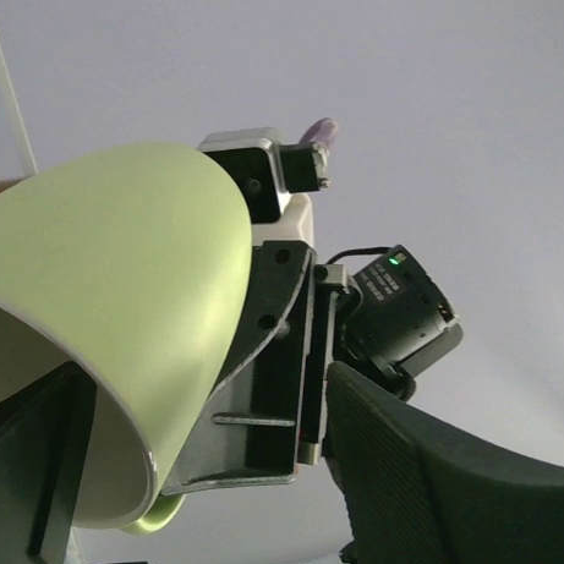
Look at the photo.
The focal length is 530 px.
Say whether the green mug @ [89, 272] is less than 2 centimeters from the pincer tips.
No.

